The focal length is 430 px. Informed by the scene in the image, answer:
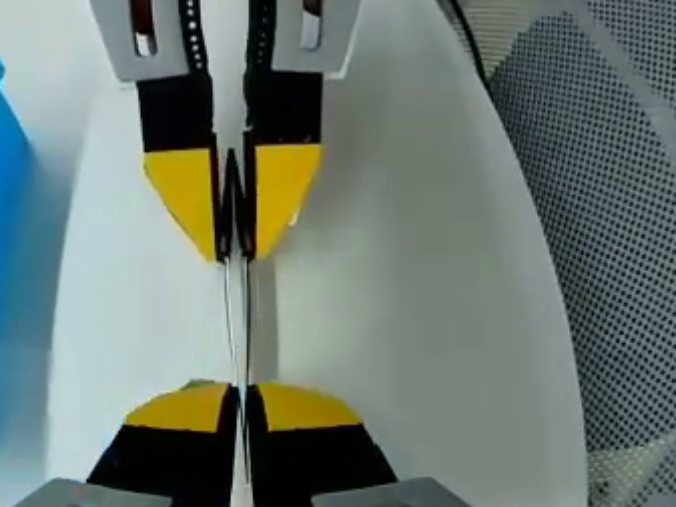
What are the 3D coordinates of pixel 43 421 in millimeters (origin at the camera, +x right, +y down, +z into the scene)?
(-101, 67, 119)

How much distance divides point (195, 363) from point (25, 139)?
13.3 cm

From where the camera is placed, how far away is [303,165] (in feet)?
0.437

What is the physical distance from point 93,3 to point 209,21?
135 millimetres

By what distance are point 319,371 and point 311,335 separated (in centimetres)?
1.4

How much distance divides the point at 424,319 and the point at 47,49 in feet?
0.812

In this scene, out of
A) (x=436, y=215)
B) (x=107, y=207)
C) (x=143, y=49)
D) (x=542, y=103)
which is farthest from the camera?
(x=542, y=103)

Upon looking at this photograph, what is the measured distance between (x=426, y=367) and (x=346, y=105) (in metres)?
0.126

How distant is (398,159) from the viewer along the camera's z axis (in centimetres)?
19.1

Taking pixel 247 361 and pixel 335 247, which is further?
pixel 335 247

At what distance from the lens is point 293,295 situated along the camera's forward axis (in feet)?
0.517

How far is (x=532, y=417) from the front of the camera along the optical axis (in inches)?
6.11

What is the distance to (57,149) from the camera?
0.161 m

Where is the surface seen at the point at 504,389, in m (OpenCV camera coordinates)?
(0.069, 0.056, 0.158)

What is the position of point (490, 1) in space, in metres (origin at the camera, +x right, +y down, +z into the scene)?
(0.120, -0.171, 0.253)

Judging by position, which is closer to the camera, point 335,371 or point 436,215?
point 335,371

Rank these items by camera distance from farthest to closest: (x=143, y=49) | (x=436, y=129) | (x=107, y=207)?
1. (x=436, y=129)
2. (x=107, y=207)
3. (x=143, y=49)

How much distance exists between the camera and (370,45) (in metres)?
0.221

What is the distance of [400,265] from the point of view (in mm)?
170

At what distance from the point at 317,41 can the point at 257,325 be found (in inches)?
3.89

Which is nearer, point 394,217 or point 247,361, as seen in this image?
point 247,361

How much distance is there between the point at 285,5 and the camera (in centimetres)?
10.5

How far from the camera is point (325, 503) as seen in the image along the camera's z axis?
0.060m
